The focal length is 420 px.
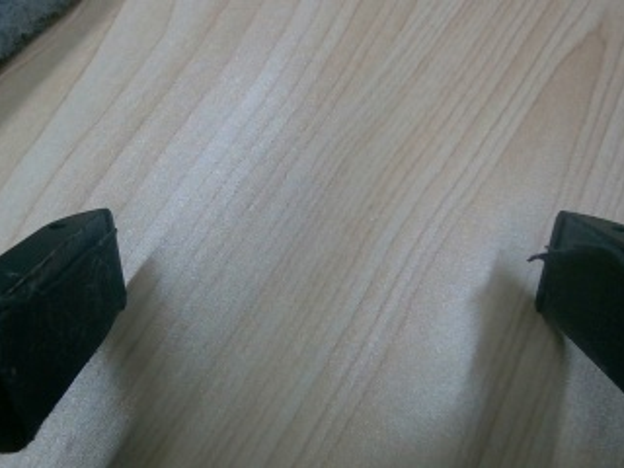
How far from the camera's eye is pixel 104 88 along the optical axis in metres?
0.116

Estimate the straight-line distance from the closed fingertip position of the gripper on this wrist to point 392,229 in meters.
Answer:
0.016

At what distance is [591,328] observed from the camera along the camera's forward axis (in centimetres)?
7.5

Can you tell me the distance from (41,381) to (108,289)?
0.068 feet

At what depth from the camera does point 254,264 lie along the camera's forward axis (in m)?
0.099

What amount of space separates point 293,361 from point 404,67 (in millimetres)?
88

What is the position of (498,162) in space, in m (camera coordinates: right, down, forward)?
(0.049, -0.019, 0.112)

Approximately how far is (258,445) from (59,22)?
132 mm

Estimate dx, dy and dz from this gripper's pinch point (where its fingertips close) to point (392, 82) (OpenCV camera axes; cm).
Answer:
(1.6, -4.5, 0.9)

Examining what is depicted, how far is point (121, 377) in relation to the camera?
0.089 m

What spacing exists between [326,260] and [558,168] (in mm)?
66

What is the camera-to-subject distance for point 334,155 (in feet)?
0.363

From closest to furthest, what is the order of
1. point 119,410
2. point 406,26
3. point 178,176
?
point 119,410
point 178,176
point 406,26

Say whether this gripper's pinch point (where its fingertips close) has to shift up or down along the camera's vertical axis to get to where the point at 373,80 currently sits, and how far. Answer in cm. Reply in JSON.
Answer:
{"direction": "up", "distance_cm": 4.6}

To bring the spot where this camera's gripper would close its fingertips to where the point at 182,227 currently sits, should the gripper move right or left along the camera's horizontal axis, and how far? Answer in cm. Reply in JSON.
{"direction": "left", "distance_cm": 3.8}

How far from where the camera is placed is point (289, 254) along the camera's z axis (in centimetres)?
10.0

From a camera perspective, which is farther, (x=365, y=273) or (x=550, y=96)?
(x=550, y=96)

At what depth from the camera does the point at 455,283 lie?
99mm

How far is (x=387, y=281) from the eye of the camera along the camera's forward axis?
9.9cm

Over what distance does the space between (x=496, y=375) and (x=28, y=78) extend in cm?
14.4

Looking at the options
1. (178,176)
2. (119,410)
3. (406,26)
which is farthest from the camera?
(406,26)

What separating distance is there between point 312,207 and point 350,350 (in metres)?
0.035

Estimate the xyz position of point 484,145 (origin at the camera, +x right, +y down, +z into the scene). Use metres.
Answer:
(0.046, -0.024, 0.114)

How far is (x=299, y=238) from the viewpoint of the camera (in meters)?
0.102

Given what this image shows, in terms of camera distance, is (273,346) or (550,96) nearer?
(273,346)

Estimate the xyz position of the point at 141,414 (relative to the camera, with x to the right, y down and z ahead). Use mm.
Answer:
(-35, 37, 86)

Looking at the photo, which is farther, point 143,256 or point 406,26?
point 406,26
